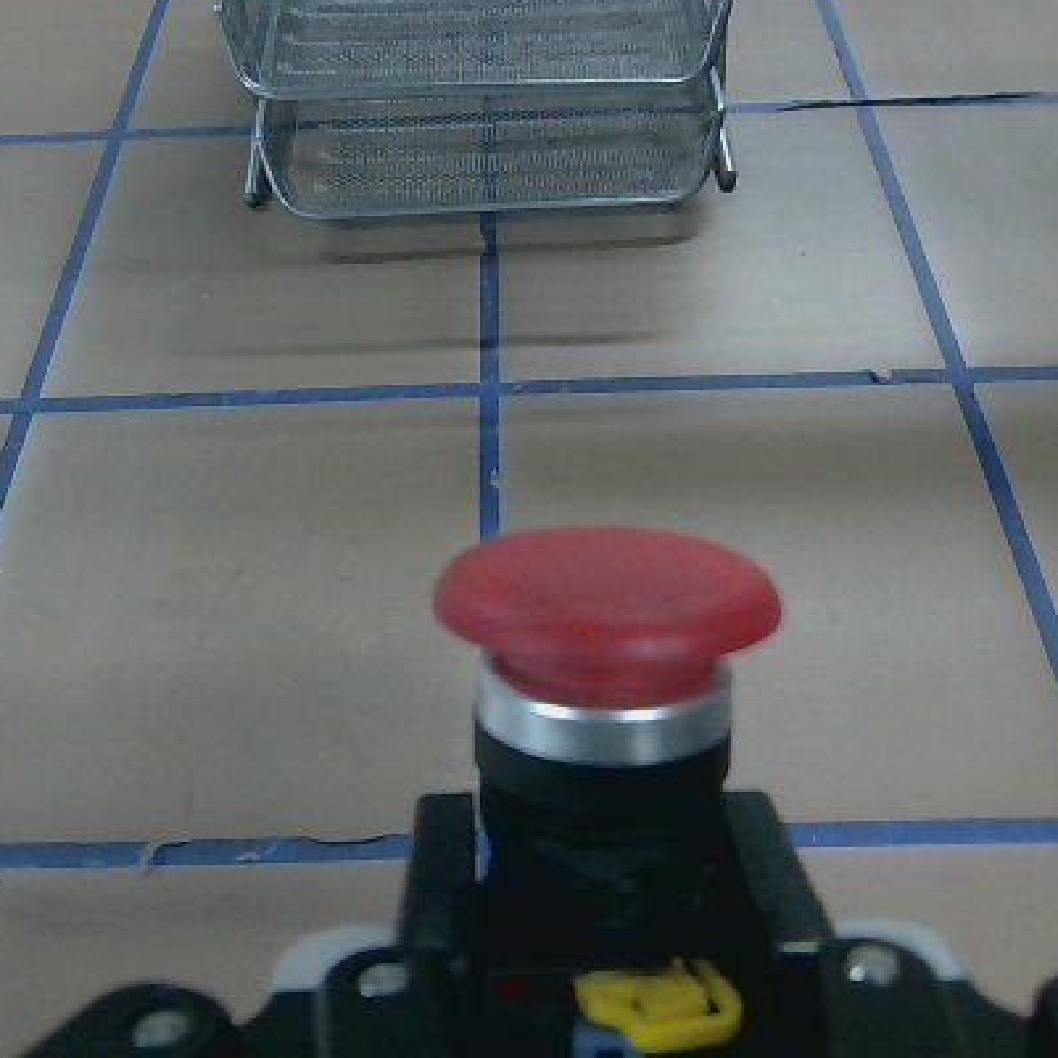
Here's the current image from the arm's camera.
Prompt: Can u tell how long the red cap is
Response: 1.4 inches

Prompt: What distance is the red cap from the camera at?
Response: 4.9 inches

